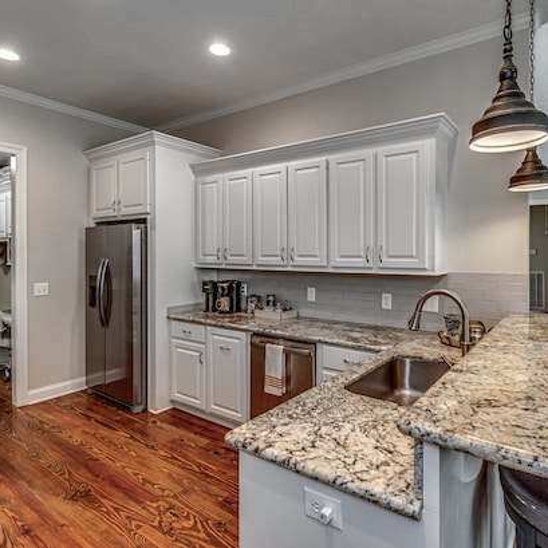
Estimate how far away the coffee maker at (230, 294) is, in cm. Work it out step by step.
Opposite edges: (228, 279), (228, 313)
Real span ≈ 31.7 cm
Span in pixels = 313 - 279 = 34 px
Focal length ≈ 410 px
Distance from the camera = focal length · real span / span in pixels = 410 · 31.7 / 34 = 382.3 cm
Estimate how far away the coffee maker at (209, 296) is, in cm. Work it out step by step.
Opposite edges: (209, 279), (209, 312)
Real span ≈ 31.2 cm
Span in pixels = 312 - 279 = 33 px
Distance from the camera = focal length · real span / span in pixels = 410 · 31.2 / 33 = 387.6 cm
